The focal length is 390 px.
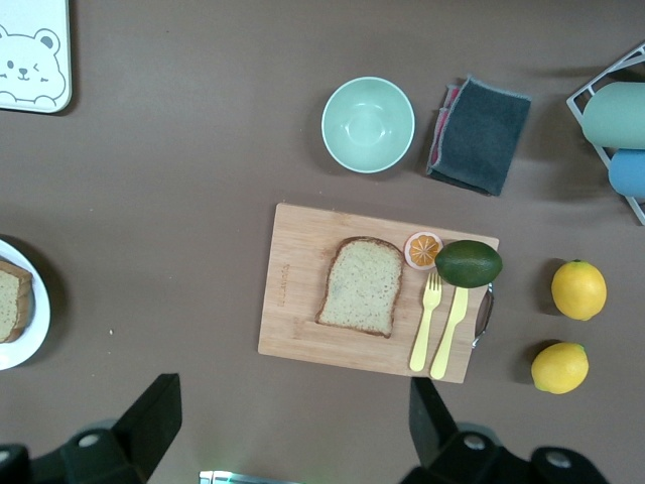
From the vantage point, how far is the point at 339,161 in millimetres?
520

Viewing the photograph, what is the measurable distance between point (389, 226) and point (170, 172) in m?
0.328

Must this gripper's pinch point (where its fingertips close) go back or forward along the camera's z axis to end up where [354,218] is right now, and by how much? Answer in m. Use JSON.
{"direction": "forward", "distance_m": 0.399}

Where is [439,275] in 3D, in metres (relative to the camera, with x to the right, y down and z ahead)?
(0.161, 0.045, 0.547)

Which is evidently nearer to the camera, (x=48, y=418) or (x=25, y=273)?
(x=25, y=273)

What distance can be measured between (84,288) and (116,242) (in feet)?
0.313

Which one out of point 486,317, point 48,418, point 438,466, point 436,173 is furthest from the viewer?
point 48,418

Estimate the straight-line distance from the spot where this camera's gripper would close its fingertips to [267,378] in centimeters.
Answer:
49.9

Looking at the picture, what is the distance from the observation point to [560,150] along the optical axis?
551mm

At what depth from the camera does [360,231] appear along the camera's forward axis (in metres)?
0.565

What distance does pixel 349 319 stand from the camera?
1.941 feet

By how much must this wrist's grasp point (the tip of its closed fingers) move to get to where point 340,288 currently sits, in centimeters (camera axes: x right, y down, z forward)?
(3.3, 0.7, 41.8)

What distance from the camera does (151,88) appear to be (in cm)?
54.7

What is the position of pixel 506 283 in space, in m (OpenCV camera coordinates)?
(0.276, 0.061, 0.590)

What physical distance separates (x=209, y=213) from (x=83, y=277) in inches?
9.01

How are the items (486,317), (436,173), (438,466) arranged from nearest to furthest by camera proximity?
(438,466) → (436,173) → (486,317)

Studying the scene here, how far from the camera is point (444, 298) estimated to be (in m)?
0.580

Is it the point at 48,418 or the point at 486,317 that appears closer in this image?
the point at 486,317

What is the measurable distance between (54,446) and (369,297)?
1.960 feet

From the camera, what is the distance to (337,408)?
0.637 metres

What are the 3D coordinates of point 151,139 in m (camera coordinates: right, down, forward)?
(-0.250, -0.150, 0.560)

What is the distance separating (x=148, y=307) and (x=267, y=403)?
0.247 metres

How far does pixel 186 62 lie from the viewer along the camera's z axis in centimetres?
53.9

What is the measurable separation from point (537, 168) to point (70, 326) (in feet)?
2.483

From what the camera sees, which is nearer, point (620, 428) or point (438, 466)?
point (438, 466)

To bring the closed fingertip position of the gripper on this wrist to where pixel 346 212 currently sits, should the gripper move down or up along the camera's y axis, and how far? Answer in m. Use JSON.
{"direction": "up", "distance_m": 0.106}

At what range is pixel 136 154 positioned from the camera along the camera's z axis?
56.5cm
